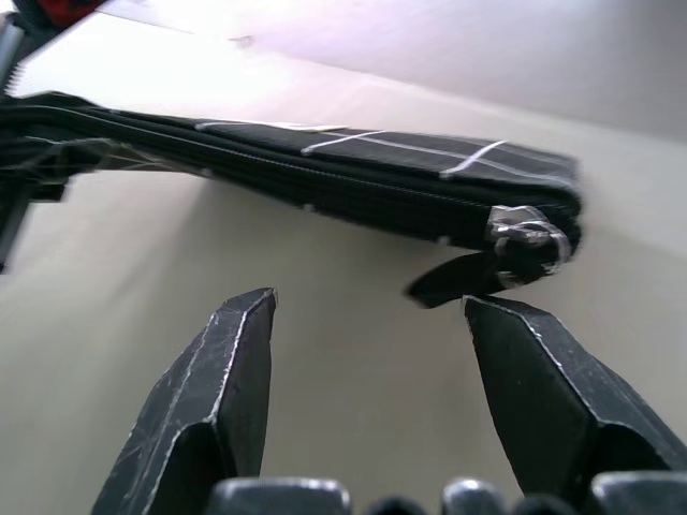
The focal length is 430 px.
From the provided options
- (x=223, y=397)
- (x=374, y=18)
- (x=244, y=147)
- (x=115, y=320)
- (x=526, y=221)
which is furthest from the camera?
(x=374, y=18)

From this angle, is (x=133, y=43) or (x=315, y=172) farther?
(x=133, y=43)

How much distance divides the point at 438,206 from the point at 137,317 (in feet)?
0.54

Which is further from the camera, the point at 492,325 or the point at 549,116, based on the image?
the point at 549,116

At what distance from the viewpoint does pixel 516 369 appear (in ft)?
0.25

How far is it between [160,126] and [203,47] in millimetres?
238

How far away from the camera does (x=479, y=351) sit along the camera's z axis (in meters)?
0.10

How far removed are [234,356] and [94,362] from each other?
16.2 cm

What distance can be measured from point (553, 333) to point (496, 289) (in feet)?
0.08

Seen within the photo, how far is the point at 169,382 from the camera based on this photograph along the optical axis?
0.211ft

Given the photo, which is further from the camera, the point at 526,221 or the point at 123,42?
the point at 123,42

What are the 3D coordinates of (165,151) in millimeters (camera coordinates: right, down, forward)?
(-60, -37, 147)

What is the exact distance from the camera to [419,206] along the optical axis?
9.9cm

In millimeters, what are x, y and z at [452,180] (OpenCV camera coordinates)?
(26, -18, 97)

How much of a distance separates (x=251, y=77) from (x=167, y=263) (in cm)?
15.6

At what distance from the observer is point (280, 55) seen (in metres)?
0.31

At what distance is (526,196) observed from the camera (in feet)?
0.30

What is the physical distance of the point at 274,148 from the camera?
122mm

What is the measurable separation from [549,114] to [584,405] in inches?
7.53

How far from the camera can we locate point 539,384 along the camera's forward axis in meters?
0.07

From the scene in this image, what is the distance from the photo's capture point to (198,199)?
0.23 meters

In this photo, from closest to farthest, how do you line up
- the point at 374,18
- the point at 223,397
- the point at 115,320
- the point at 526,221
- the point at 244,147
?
the point at 223,397 → the point at 526,221 → the point at 244,147 → the point at 115,320 → the point at 374,18

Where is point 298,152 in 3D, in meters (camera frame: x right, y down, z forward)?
(-0.010, -0.028, 0.115)
